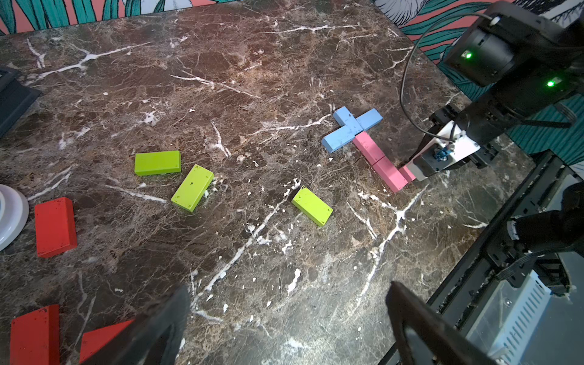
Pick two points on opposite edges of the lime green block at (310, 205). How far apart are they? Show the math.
True size ≈ 6.0 cm
Edges: (297, 193), (327, 219)
Size in pixels = sqrt((327 - 297)^2 + (219 - 193)^2) = 40 px
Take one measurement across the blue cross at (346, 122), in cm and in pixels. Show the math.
True size ≈ 6.1 cm
Edges: (338, 109), (355, 135)
Size in pixels = sqrt((355 - 338)^2 + (135 - 109)^2) = 31 px
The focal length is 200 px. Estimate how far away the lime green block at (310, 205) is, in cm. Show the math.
Distance = focal length * true size / size in pixels = 200 * 6.0 / 40 = 30.0 cm
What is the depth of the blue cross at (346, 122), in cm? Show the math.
Distance = focal length * true size / size in pixels = 200 * 6.1 / 31 = 39.4 cm
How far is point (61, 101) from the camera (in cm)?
32.1
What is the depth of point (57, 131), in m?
0.302
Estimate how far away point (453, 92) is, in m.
0.542
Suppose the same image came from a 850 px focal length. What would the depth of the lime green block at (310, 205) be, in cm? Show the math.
Distance = focal length * true size / size in pixels = 850 * 6.0 / 40 = 127.5 cm
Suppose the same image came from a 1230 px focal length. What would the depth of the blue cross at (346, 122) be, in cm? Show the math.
Distance = focal length * true size / size in pixels = 1230 * 6.1 / 31 = 242.0 cm
